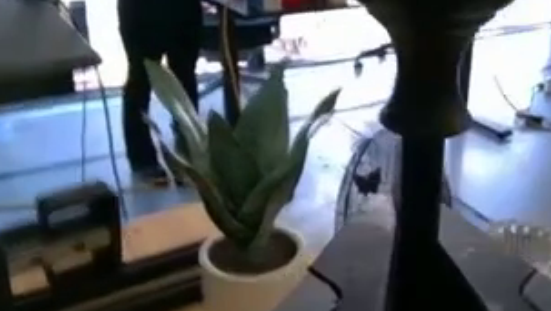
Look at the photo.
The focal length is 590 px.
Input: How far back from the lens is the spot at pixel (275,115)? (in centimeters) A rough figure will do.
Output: 52 cm
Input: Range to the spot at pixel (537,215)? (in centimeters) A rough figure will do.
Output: 233 cm
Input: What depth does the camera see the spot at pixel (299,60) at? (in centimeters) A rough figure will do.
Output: 391 cm
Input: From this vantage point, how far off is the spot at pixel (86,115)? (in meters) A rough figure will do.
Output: 3.38 m
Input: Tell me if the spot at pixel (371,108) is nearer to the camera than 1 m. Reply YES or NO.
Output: NO
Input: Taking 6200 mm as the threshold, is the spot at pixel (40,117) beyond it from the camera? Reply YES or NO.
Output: NO
